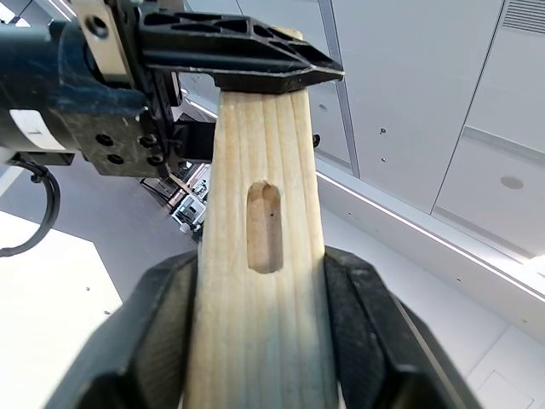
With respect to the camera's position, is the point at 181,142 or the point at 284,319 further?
the point at 181,142

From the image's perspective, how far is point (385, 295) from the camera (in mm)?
64

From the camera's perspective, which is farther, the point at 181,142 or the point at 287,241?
the point at 181,142

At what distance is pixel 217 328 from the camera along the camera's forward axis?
0.244 feet

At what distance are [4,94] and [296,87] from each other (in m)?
0.122

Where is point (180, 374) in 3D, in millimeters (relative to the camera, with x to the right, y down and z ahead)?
(-24, 40, 69)

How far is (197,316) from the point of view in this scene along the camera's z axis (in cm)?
7.5

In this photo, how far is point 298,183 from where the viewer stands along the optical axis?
0.099m

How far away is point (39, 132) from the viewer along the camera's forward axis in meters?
0.116

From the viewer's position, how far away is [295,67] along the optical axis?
0.110 meters

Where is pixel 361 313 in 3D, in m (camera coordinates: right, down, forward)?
(0.022, 0.021, 0.061)

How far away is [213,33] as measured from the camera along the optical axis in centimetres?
9.9

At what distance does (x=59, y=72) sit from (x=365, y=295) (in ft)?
0.441

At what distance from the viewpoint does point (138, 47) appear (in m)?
0.099

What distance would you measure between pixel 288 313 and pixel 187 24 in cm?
11.3

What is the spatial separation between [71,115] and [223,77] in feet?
0.198

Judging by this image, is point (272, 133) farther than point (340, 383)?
Yes

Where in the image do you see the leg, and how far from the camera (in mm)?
(265,225), 94 mm
